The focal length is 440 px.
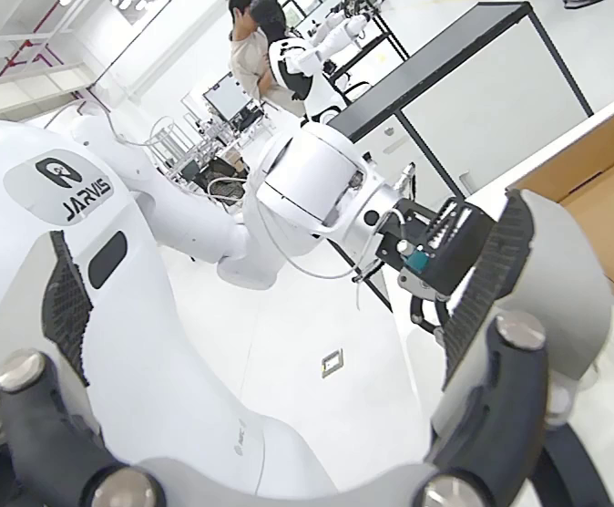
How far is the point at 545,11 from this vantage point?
360.4 cm

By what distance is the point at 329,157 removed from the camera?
424 mm

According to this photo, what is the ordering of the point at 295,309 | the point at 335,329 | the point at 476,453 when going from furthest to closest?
the point at 295,309 → the point at 335,329 → the point at 476,453

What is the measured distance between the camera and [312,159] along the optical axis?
426mm

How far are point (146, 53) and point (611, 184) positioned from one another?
6.168 m

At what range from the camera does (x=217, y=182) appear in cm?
357.6

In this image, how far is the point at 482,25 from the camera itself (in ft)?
3.390

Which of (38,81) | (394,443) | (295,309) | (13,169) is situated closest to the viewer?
(13,169)

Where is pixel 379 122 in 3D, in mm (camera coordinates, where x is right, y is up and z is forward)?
(173, 325, 1084)

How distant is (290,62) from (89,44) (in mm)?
5201

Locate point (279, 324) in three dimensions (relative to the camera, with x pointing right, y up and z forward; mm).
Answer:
(-189, -424, 2665)

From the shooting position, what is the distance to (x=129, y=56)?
18.422 ft

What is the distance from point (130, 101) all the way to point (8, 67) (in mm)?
1563

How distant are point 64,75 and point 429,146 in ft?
20.462

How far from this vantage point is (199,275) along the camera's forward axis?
4164 millimetres

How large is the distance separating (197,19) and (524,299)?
629.9cm

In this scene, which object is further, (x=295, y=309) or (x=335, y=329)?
(x=295, y=309)

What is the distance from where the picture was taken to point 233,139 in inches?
162.32

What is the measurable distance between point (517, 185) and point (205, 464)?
0.602m

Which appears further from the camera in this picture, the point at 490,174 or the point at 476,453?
the point at 490,174

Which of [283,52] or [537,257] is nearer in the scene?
[537,257]

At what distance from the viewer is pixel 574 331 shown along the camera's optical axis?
0.253 ft

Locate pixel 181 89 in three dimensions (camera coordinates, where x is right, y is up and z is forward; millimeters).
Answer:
(-1696, 2129, 5579)
